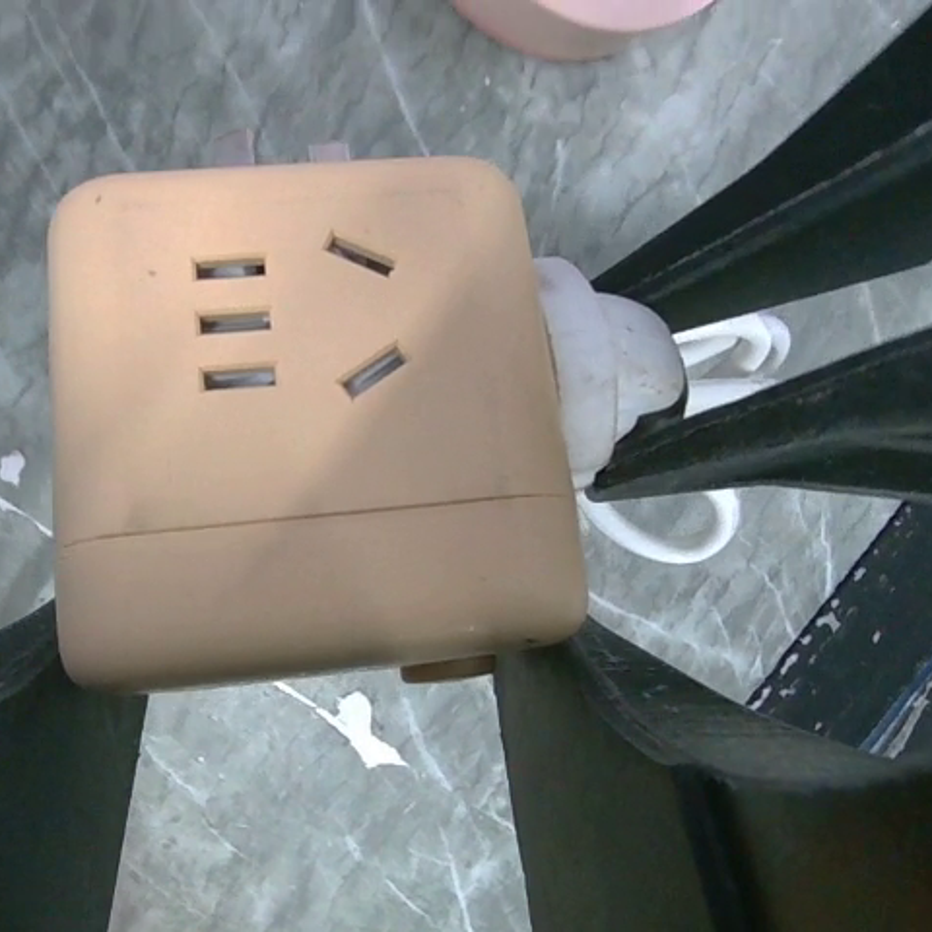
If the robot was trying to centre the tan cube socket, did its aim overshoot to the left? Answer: No
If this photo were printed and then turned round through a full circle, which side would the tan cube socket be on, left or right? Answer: Left
